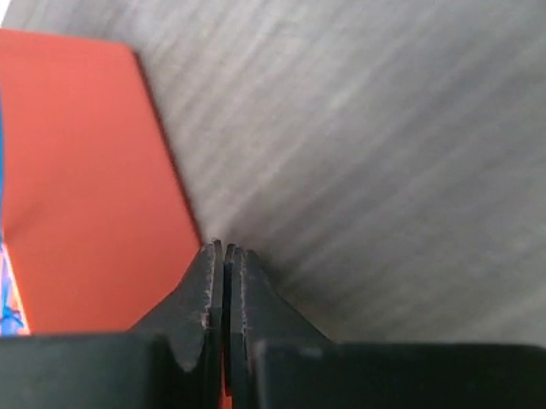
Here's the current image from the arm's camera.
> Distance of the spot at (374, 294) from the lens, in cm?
13.0
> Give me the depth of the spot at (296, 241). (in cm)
14.2
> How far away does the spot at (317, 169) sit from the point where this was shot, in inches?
5.3
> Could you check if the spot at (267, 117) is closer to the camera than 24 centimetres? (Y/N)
Y
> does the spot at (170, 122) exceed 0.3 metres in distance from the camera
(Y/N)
N
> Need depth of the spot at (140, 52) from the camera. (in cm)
17.2
